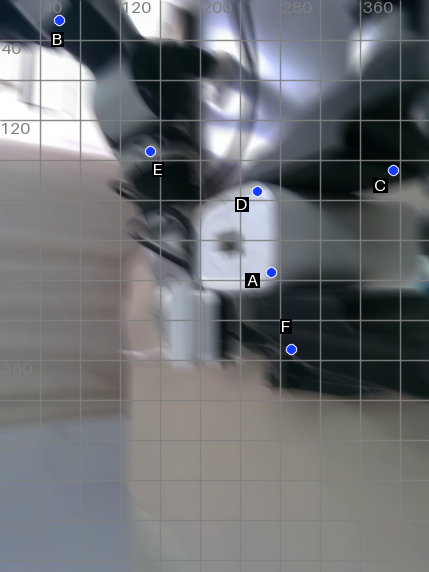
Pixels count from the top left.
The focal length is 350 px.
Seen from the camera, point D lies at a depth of 7.3 cm.
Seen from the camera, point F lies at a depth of 7.0 cm.
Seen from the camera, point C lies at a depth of 6.5 cm.
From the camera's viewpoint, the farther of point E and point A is point E.
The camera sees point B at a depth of 24.7 cm.
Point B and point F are 29.6 cm apart.
